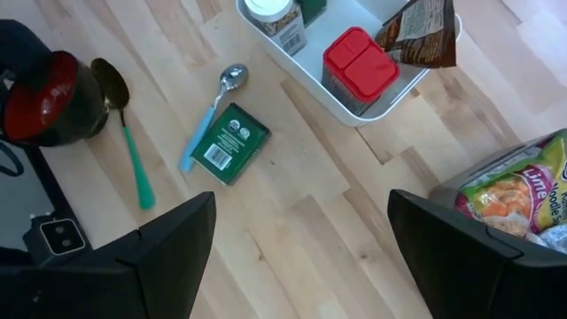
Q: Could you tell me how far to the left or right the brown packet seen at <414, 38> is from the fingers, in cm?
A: right by 12
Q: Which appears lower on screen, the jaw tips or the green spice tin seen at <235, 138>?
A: The jaw tips.
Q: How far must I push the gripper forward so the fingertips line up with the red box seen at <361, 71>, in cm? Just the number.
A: 18
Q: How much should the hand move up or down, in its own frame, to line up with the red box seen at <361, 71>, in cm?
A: up by 4
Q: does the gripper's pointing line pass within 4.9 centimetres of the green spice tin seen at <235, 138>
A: Nope.
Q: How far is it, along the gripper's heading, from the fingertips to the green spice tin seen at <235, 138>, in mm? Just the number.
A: 222
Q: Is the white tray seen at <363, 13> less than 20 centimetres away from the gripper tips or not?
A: Nope.
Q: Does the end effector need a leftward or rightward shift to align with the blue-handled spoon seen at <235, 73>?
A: left
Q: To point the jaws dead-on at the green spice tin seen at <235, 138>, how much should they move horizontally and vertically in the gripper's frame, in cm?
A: left by 6 and down by 4
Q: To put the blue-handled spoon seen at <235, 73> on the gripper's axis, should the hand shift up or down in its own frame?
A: up
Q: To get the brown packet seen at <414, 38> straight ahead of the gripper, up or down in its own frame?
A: up
